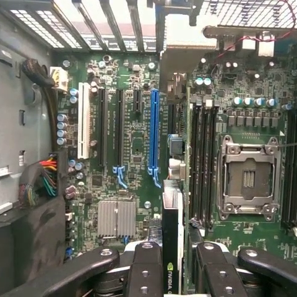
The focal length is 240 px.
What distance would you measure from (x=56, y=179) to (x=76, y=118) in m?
0.07

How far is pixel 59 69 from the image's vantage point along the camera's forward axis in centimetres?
27.2

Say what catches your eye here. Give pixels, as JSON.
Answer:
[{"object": "gpu", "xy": [172, 211]}]

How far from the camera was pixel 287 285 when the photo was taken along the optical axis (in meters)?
0.08

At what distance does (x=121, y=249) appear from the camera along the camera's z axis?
298 mm

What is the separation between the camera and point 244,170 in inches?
11.24

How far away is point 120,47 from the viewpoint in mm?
273

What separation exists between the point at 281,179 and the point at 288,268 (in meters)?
0.23

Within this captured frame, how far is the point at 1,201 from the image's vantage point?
20.8 centimetres

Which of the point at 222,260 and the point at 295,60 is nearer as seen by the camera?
the point at 222,260

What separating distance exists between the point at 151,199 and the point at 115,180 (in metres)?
0.05

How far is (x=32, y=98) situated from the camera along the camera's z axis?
0.830ft

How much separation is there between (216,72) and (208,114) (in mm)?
49

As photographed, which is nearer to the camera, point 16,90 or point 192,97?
point 16,90

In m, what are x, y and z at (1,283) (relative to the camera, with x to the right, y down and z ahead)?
(-0.106, 0.098, 0.179)

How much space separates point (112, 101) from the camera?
291 millimetres

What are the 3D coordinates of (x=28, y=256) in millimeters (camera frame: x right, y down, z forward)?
(-99, 89, 203)

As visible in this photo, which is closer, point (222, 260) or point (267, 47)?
point (222, 260)
